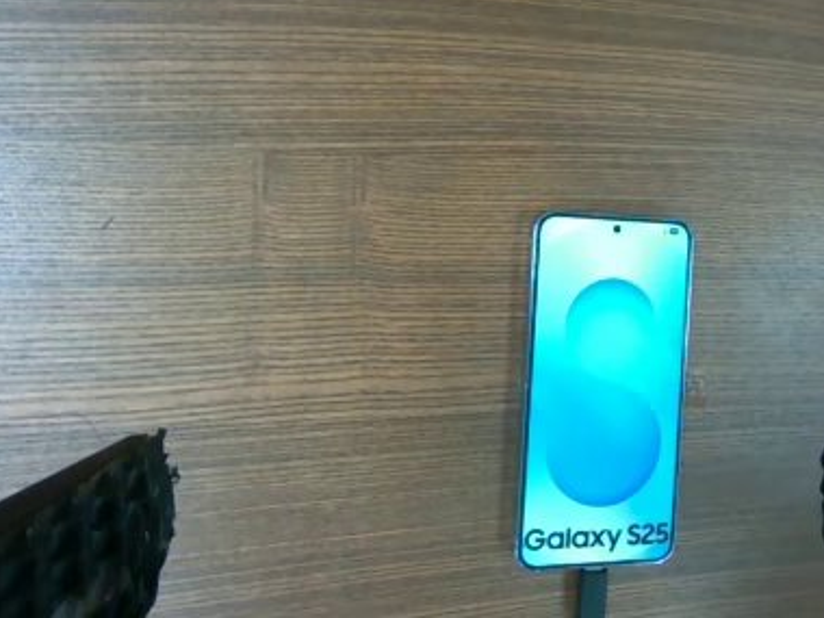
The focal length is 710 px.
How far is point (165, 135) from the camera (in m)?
0.256
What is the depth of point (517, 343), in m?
0.291
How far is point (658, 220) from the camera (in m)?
0.307
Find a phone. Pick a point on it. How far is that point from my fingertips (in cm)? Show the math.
Where the fingertips would meet: at (505, 478), depth: about 9.5 cm
Phone: at (610, 261), depth: about 29.3 cm
Forward = object depth - fingertip depth = 29.3 - 9.5 = 19.8 cm
Right of the fingertips: about 4.2 cm
Down from the fingertips: about -2.1 cm
Total distance = sqrt(forward^2 + right^2 + down^2) = sqrt(19.8^2 + 4.2^2 + (-2.1)^2) = 20.3 cm
